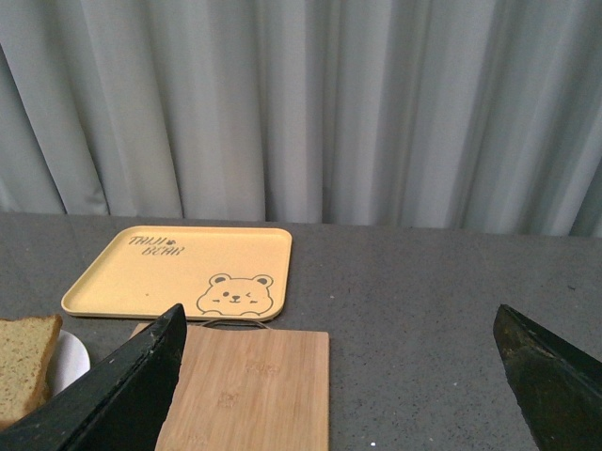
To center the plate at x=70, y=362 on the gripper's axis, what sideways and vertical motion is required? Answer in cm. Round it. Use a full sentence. You point straight at the plate at x=70, y=362 after moving 26 centimeters left and 26 centimeters down.
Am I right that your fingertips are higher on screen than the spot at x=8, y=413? Yes.
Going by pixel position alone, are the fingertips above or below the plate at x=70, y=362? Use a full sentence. In the photo, the fingertips are above the plate at x=70, y=362.
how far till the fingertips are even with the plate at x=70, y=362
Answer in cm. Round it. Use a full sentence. Along where the gripper points, the separation between its tips and the plate at x=70, y=362 is 20 centimeters.
